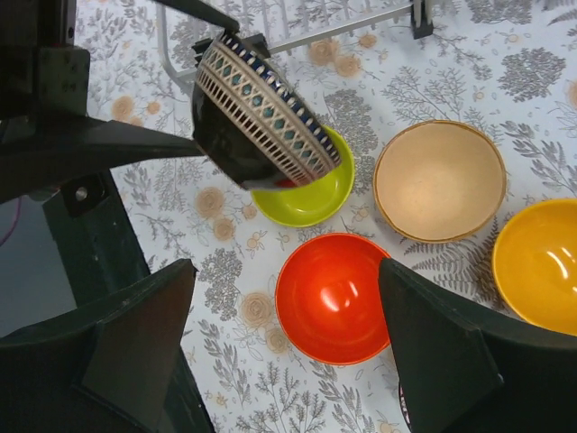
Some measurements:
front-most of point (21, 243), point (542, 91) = point (542, 91)
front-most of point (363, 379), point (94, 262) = point (363, 379)
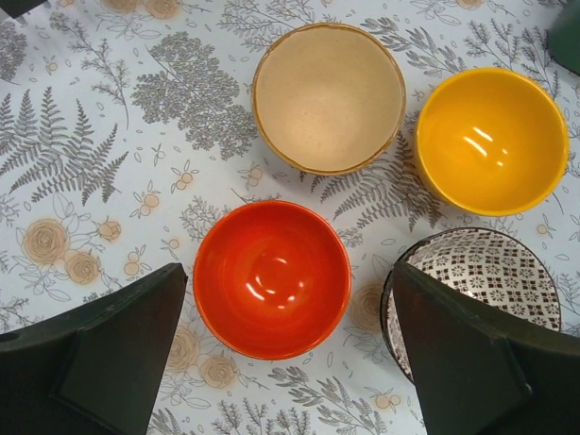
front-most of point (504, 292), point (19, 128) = point (504, 292)
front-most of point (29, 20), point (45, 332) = point (45, 332)
